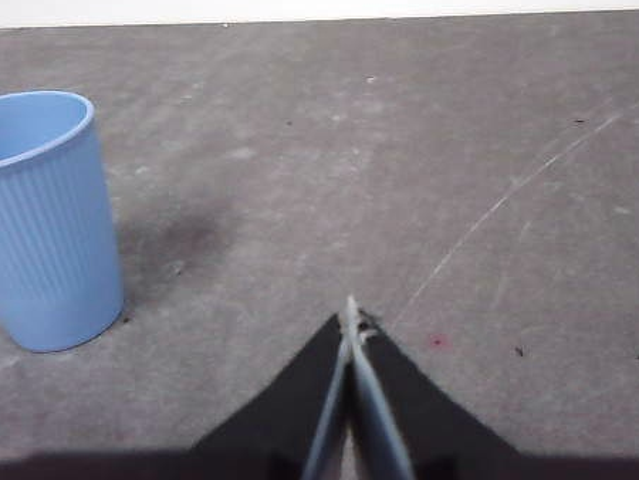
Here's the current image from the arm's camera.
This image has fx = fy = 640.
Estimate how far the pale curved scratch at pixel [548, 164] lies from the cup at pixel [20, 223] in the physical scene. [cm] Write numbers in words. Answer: Thirty-two centimetres
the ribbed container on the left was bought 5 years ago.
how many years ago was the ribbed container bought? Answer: it was bought 5 years ago.
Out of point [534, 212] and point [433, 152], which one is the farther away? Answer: Point [433, 152]
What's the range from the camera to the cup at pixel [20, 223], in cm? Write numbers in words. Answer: Twenty-four centimetres
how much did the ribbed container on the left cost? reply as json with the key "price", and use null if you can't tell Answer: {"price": null}
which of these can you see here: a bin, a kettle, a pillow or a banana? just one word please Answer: bin
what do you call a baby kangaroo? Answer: a joey
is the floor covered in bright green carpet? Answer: no, it's a bare, greyish floor with some scuffs and marks on it.
